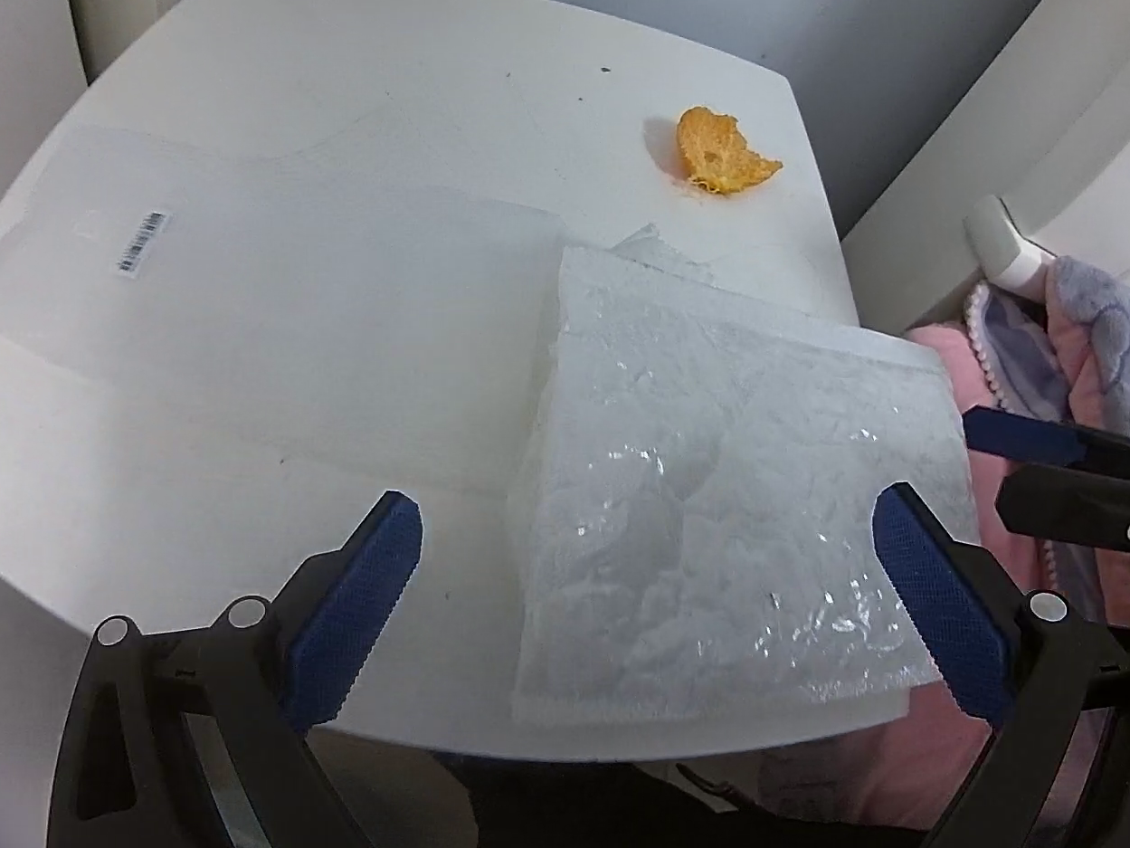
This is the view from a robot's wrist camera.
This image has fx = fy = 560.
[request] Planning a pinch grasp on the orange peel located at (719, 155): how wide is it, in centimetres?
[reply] 4.2
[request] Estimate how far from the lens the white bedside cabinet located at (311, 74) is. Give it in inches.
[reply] 7.3
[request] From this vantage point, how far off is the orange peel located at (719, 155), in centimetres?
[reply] 21.9
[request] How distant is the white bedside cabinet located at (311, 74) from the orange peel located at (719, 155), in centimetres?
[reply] 17.9
